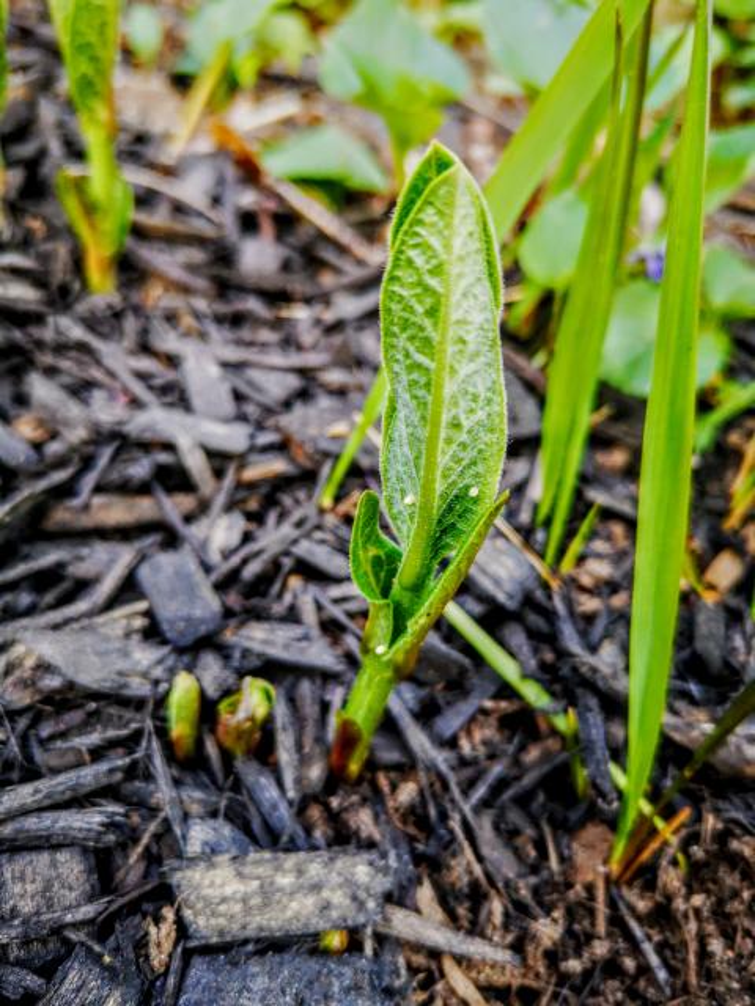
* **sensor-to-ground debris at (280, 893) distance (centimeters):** 11.7
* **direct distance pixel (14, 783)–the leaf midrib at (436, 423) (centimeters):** 6.1
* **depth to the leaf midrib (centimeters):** 9.6
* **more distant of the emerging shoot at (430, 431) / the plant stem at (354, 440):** plant stem
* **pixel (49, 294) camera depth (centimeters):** 17.0
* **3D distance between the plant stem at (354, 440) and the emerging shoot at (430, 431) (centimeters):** 4.2
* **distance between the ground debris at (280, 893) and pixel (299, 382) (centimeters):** 8.0
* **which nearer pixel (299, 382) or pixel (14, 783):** pixel (14, 783)
